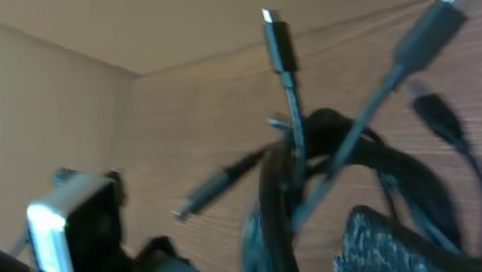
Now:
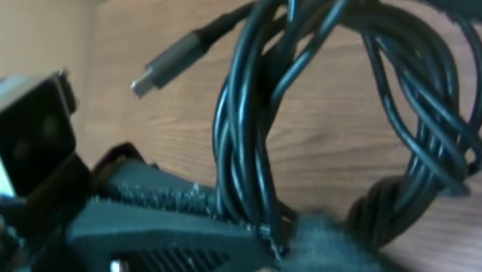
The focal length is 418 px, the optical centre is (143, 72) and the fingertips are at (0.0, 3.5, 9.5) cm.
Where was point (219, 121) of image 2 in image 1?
[245, 243]
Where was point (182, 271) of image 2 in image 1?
out of view
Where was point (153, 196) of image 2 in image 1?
out of view
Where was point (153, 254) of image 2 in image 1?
out of view
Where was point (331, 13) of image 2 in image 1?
[340, 156]
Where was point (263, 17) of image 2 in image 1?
[279, 159]
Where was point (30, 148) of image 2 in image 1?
[89, 242]
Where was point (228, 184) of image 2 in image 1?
out of view
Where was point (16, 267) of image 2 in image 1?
out of view
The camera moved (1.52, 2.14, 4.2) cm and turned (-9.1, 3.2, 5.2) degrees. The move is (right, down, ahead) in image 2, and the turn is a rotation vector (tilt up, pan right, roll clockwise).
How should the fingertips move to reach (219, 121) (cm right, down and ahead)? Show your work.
Same point in image 1: (245, 243)
Lens distortion: small
Corrected for the turn = (245, 243) rotated by (9.1, -3.2, -5.2) degrees = (228, 160)
Parallax in y = 160 − 121 = 39 px
Pixels from centre = 160 − 72 = 88 px
Depth = (focal length × move down − pixels from centre × move ahead) ÷ parallax = (418 × 2.14 − 88 × 4.2) ÷ 39 = (894.52 − 369.6) ÷ 39 = 524.92 ÷ 39 = 13.5 cm
Right of the camera = (x − centre x) × depth ÷ focal length = (219 − 143) × 13.5 ÷ 418 = 2.5 cm
Down from the camera = (y − centre y) × depth ÷ focal length = (121 − 72) × 13.5 ÷ 418 = 1.6 cm
From the fingertips = (right, down, depth) − fingertips = (2.5, 1.6, 13.5) − (0.0, 3.5, 9.5) = (2.5, -1.9, 4.0) cm
Would the fingertips close on that exact spot? no
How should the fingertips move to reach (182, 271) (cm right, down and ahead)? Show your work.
Same point in image 1: out of view, so can't triangulate
Depth by eye ≈ 16.6 cm
Right of the camera = (x − centre x) × depth ÷ focal length = (182 − 143) × 16.6 ÷ 418 = 1.5 cm
Down from the camera = (y − centre y) × depth ÷ focal length = (271 − 72) × 16.6 ÷ 418 = 7.9 cm
From the fingertips = (right, down, depth) − fingertips = (1.5, 7.9, 16.6) − (0.0, 3.5, 9.5) = (1.5, 4.4, 7.1) cm
Would the fingertips close on that exact spot? no
